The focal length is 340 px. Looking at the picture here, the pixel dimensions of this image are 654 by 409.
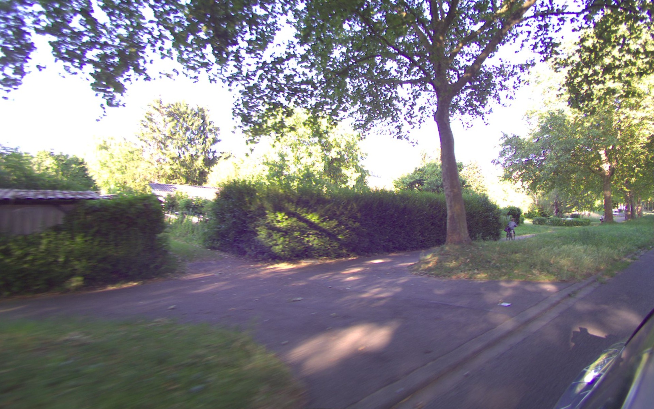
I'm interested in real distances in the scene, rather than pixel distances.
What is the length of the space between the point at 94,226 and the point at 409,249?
12.8 metres

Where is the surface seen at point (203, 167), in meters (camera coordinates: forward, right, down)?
(60.39, -21.20, -5.64)

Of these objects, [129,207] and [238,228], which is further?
[238,228]

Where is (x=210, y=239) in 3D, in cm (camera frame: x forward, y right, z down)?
(1491, -495, 164)

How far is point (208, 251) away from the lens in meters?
13.4

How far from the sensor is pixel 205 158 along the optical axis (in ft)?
204

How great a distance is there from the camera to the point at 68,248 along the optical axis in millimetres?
8255

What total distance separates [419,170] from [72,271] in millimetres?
31554

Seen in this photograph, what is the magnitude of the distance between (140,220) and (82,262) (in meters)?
1.68

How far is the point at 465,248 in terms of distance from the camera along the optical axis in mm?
10213

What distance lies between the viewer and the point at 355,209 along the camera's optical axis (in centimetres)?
1410

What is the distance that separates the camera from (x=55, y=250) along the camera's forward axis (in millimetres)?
8132

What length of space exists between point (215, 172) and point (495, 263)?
173ft

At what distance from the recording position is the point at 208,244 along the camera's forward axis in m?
14.7

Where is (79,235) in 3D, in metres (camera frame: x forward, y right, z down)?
(8.36, -6.02, 0.82)

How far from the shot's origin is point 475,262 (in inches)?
345

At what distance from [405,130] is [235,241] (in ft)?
29.1

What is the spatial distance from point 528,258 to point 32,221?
12.8 meters

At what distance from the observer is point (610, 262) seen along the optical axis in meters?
8.59

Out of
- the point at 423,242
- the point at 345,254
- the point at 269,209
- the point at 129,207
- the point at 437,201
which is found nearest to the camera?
the point at 129,207

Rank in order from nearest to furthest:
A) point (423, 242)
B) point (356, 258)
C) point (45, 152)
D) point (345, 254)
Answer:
point (356, 258), point (345, 254), point (423, 242), point (45, 152)

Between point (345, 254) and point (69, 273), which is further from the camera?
point (345, 254)

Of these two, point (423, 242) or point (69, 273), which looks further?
point (423, 242)
